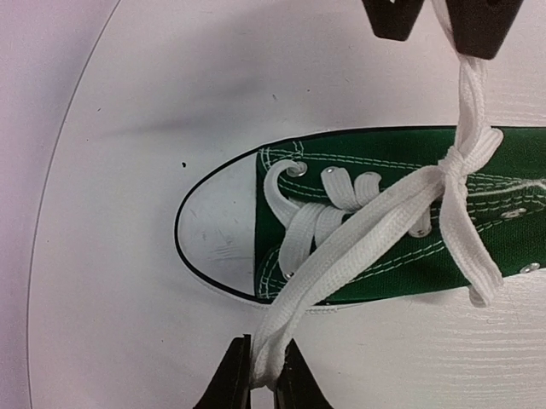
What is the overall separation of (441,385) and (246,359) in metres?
0.116

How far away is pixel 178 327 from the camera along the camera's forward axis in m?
0.182

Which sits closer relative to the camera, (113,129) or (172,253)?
(172,253)

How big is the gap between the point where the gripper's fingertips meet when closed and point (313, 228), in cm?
4.7

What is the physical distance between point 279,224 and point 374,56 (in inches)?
5.16

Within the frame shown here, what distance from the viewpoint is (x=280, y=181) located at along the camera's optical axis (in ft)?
0.422

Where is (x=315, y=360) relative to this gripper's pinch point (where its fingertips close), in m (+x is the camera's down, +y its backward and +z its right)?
(0.037, -0.048, 0.027)

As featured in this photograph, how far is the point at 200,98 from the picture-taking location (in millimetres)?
220

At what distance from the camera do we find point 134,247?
0.215 metres

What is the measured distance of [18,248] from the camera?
318 mm

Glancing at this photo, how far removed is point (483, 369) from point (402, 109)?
15.3cm

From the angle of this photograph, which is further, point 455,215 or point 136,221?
point 136,221

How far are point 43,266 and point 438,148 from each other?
405mm

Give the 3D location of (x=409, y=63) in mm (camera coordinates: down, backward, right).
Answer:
(-86, -156, 91)

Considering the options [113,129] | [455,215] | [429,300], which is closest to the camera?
[455,215]

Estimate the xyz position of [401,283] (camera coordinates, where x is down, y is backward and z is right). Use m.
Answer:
(0.032, -0.100, 0.052)

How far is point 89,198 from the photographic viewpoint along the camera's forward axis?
259 mm

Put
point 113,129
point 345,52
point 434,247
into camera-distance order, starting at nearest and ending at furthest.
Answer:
point 434,247
point 345,52
point 113,129

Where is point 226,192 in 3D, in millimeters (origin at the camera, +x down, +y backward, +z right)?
(-3, -139, -19)

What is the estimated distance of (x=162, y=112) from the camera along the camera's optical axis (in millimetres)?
236

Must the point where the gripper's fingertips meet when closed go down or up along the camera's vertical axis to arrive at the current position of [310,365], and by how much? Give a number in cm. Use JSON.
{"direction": "down", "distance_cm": 4.1}

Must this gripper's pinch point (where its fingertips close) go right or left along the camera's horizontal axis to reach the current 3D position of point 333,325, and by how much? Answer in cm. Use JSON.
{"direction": "right", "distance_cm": 3.6}

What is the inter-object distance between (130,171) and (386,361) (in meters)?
0.240

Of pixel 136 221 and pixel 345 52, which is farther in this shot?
pixel 136 221

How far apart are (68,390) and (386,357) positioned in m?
0.332

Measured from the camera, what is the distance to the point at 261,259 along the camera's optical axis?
12.1cm

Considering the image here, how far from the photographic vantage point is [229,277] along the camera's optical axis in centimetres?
13.0
